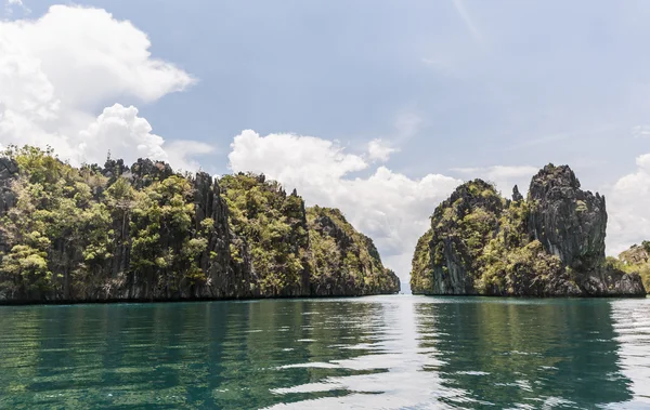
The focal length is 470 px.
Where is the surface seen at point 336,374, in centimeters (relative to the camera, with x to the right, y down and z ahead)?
(37, 558, 1541)

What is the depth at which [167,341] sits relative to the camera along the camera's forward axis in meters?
24.4

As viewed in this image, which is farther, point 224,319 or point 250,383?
point 224,319

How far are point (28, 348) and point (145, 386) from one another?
37.8 ft

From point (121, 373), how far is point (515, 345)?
57.2ft

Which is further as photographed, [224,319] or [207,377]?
[224,319]

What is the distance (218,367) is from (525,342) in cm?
1580

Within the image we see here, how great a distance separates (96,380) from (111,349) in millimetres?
7163

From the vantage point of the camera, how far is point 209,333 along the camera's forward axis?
2814cm

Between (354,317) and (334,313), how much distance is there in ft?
25.2

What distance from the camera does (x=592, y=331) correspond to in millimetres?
29406

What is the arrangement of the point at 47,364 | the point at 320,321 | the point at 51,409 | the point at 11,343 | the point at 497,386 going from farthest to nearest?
the point at 320,321 → the point at 11,343 → the point at 47,364 → the point at 497,386 → the point at 51,409

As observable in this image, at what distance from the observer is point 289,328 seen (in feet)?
106

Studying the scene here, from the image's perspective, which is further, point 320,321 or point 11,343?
point 320,321

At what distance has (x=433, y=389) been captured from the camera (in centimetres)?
1332

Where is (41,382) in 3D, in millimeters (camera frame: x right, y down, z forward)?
(-8530, 5350, 14141)

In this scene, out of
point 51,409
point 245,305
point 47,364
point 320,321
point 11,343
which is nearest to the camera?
point 51,409

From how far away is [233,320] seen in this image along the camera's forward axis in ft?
129

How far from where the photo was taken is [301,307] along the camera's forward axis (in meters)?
65.7

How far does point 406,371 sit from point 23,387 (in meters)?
11.7

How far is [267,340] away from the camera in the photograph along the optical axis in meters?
24.9

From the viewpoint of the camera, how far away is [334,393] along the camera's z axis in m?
12.9

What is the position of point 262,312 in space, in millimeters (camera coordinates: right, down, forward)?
(-7034, 12111, 53031)
